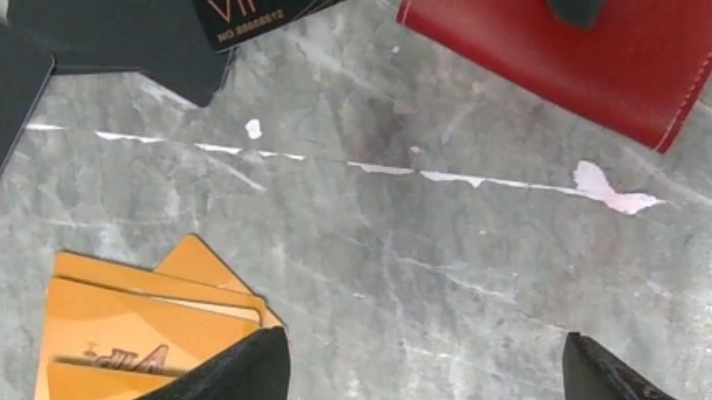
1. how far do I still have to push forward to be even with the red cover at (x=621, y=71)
12.4 cm.
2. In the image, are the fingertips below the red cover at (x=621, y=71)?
Yes.
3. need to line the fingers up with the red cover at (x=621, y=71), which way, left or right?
Right.
